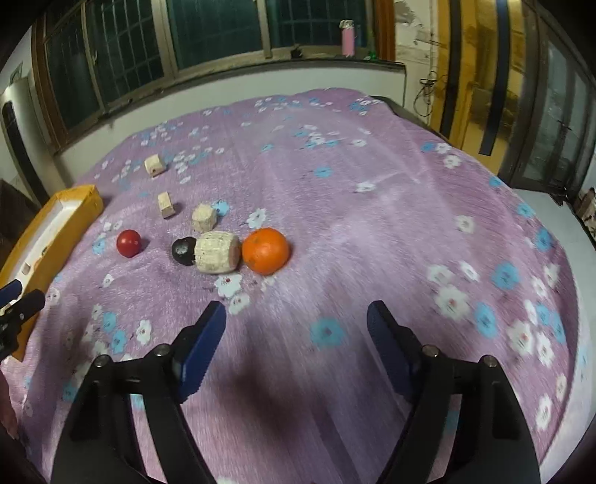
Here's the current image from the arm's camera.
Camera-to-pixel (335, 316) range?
13.6 cm
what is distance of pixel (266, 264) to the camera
15.7 cm
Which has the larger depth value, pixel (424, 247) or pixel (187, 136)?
pixel (187, 136)
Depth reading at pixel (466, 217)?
18.0 cm
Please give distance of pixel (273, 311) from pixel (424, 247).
12.0 cm
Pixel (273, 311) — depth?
14.5 cm
